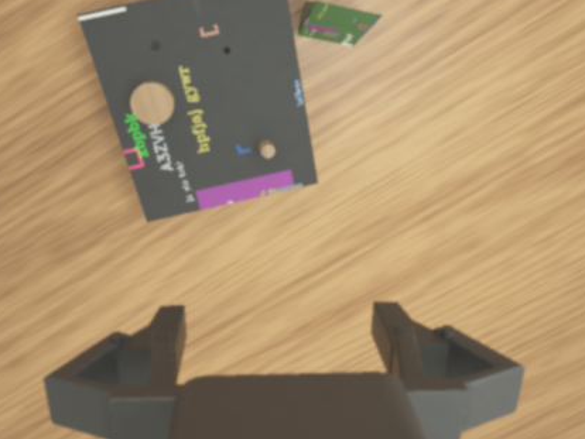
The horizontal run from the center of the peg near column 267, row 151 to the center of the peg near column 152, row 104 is 85 millimetres.
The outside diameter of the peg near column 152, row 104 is 28 millimetres.
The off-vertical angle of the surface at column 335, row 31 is 27 degrees.
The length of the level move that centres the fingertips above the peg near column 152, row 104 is 82 millimetres.
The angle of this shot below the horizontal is 63 degrees.
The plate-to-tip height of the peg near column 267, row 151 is 12 millimetres.
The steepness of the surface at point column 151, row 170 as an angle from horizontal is 0 degrees.
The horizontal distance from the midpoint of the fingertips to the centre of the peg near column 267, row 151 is 23 millimetres.
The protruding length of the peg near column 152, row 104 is 7 millimetres.
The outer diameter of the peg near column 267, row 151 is 10 millimetres.
